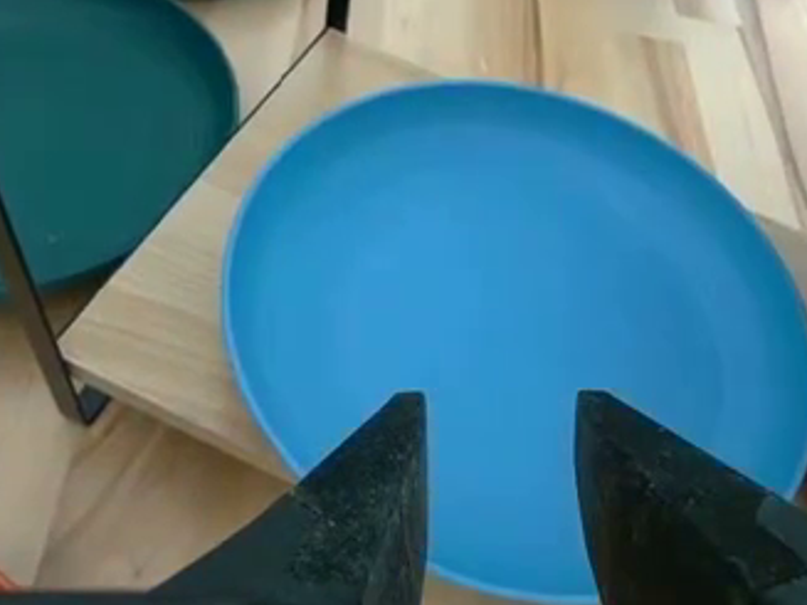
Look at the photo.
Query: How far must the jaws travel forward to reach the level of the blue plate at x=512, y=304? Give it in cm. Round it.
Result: 17 centimeters
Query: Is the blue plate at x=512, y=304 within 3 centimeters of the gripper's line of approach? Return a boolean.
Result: false
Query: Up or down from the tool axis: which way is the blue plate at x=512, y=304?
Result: down
